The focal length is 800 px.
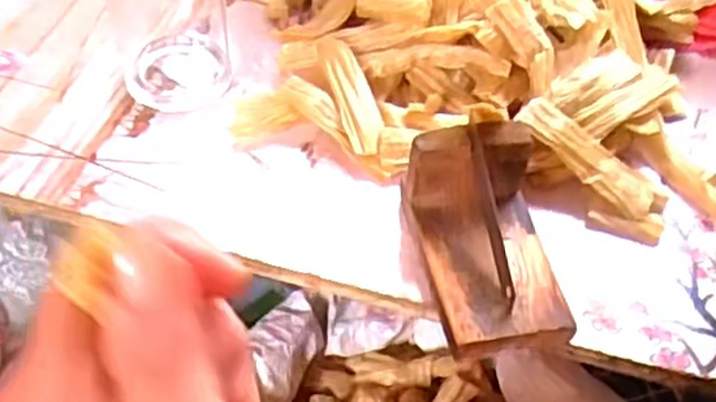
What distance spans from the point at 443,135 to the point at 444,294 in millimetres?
80

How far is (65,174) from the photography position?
0.457 m

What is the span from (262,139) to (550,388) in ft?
0.724

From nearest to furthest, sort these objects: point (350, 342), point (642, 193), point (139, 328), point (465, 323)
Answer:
point (139, 328)
point (465, 323)
point (642, 193)
point (350, 342)

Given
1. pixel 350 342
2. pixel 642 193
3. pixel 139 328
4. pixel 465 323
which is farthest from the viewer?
pixel 350 342

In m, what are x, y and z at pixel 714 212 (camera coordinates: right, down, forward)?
(0.198, 0.007, 0.451)

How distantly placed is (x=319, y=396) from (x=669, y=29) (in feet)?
1.078

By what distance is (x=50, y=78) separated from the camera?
1.687 feet

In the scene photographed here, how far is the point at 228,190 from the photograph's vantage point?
0.466 m

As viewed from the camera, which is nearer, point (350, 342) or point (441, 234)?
point (441, 234)

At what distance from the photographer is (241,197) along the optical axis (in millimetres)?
466

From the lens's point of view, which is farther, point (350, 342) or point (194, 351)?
point (350, 342)

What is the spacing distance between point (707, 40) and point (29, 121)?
44.6 cm

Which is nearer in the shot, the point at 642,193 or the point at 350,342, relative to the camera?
the point at 642,193

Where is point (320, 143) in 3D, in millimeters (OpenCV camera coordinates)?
(-22, -34, 474)

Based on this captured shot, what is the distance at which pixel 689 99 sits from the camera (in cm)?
51.6

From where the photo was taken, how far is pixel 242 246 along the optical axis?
1.511ft

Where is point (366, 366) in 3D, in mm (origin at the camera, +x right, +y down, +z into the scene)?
(5, 106, 506)

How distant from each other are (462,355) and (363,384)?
136mm

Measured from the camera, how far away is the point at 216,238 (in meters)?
0.458

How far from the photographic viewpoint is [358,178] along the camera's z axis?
46.7cm

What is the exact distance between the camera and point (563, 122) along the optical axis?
45.5 centimetres
